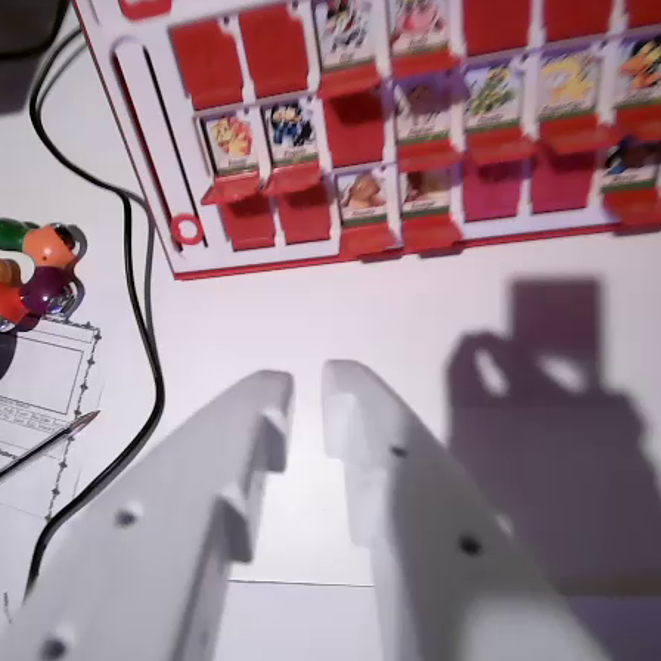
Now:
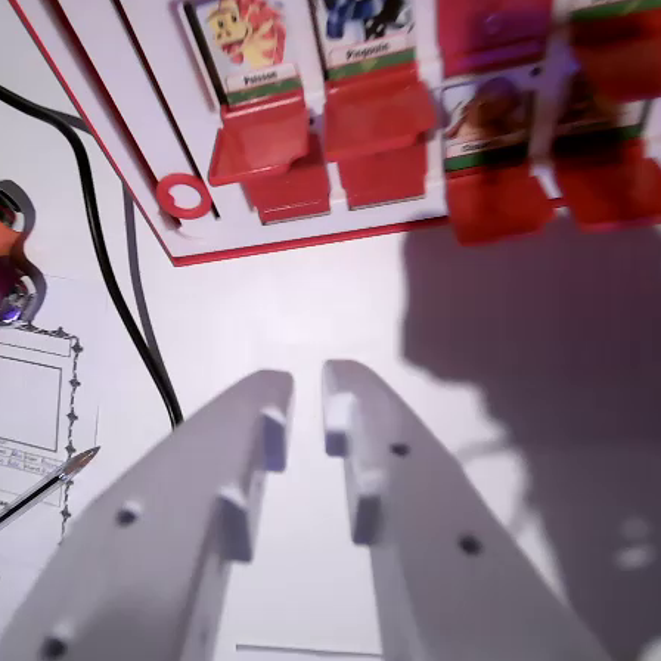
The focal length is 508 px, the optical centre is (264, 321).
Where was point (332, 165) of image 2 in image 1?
[276, 215]
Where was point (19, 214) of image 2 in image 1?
[78, 243]
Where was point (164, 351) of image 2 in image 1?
[159, 341]
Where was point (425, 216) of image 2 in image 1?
[329, 253]
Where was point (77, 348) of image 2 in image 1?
[97, 337]
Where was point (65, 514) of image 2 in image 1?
[63, 465]
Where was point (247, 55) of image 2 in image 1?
[231, 149]
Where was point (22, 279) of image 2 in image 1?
[70, 284]
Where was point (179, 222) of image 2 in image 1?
[181, 247]
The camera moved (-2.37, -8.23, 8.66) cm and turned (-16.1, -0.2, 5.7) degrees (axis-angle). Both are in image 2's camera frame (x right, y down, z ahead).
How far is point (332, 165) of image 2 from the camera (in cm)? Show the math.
Same point in image 1: (276, 215)
Lens distortion: small
With the camera's turn undone = (276, 215) rotated by (16.1, 0.2, -5.7) degrees = (260, 52)
Disparity in y = 52 - 165 = -113 px
Pixels from centre = 52 - 321 = -269 px
Depth = (focal length * move down - pixels from centre * move ahead) / disparity = (508 * (-8.23) - (-269) * 8.66) / (-113) = (-4180.84 - (-2329.54)) / (-113) = -1851.3 / (-113) = 16.4 cm
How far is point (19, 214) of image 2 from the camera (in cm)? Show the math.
Same point in image 1: (78, 243)
Lens distortion: small
With the camera's turn undone = (78, 243) rotated by (16.1, 0.2, -5.7) degrees = (50, 108)
Disparity in y = 108 - 214 = -106 px
Pixels from centre = 108 - 321 = -213 px
Depth = (focal length * move down - pixels from centre * move ahead) / disparity = (508 * (-8.23) - (-213) * 8.66) / (-106) = (-4180.84 - (-1844.58)) / (-106) = -2336.26 / (-106) = 22.0 cm
